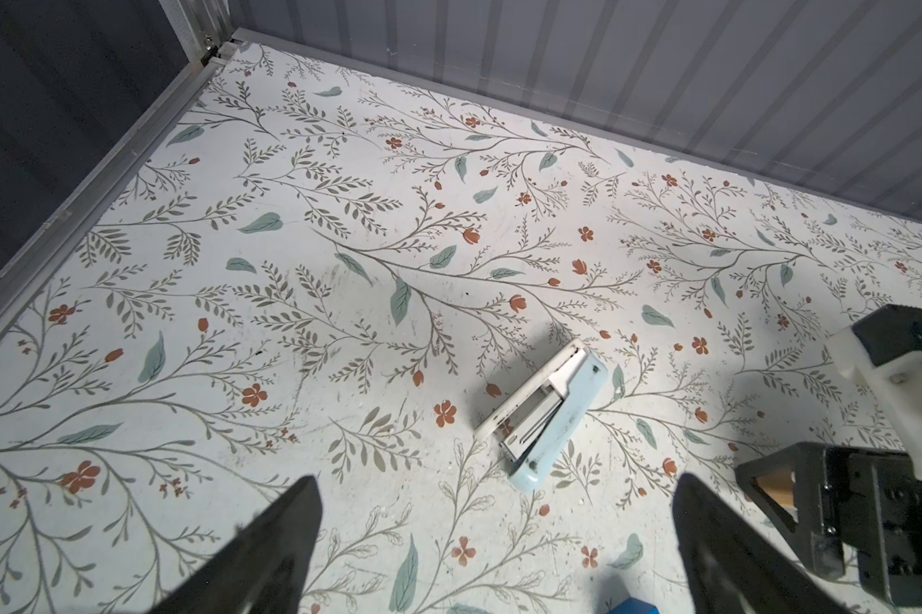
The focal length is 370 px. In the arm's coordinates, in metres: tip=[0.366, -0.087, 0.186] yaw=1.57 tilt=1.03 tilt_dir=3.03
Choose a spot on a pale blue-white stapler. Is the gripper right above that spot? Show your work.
Pale blue-white stapler: at (538, 418)
Going straight down, the gripper lands at: (443, 520)
Error right in the image ≈ 0.058 m
Error up in the image ≈ 0.055 m
Image right, in the arm's axes = (cos(yaw), sin(yaw)) = (cos(1.57), sin(1.57)) = (0.001, 1.000)
Image up, in the arm's axes = (-sin(yaw), cos(yaw)) = (-1.000, 0.001)
Move = error right × image right + error up × image up = 0.058 × (0.001, 1.000) + 0.055 × (-1.000, 0.001) = (-0.055, 0.058) m
Target = tip + move = (0.366, -0.087) + (-0.055, 0.058) = (0.311, -0.029) m
Length of the move = √((-0.055)² + 0.058²) = 0.080 m
Lined up (within 0.02 m)? 0.080 ≥ 0.02, so no
